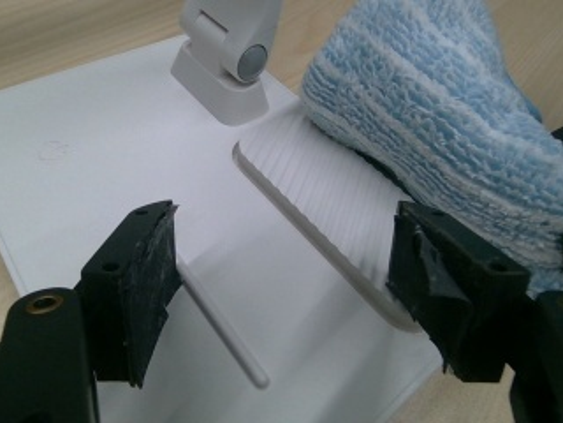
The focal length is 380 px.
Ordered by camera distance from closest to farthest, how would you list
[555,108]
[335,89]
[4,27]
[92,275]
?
[92,275]
[335,89]
[4,27]
[555,108]

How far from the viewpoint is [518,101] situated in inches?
4.31

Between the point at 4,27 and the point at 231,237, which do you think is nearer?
the point at 231,237

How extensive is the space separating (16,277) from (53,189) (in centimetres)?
3.3

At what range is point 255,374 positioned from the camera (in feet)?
0.30

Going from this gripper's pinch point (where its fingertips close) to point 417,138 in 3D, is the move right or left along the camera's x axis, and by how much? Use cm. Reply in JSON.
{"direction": "right", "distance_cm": 3.9}

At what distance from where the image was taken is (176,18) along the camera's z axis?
227 mm

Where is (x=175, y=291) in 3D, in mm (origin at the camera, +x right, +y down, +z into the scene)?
(-28, 21, 100)

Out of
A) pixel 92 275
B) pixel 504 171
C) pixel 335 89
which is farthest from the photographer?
pixel 335 89

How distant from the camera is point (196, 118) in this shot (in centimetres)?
14.8

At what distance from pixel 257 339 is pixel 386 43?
0.09 meters

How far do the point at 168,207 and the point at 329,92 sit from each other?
70 mm

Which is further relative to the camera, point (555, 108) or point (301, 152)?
point (555, 108)

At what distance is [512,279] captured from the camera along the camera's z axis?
64 millimetres

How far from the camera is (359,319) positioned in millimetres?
105

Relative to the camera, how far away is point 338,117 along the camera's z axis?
5.19 inches

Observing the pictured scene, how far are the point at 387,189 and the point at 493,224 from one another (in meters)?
0.03

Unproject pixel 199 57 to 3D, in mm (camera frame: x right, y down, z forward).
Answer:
(-31, -59, 144)

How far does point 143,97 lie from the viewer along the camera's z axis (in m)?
0.15

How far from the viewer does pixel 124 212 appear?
0.381 feet

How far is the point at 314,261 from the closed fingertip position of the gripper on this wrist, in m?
0.01

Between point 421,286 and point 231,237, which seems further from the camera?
point 231,237

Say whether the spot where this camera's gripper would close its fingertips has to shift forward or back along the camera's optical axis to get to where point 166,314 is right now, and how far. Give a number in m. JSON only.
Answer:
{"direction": "back", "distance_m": 0.021}

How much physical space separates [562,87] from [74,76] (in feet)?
0.89

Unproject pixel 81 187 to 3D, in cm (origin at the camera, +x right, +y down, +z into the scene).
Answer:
(-6.5, -0.8, 12.0)

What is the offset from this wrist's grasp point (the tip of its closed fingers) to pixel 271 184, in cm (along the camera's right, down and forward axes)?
(-0.4, -1.7, 1.2)
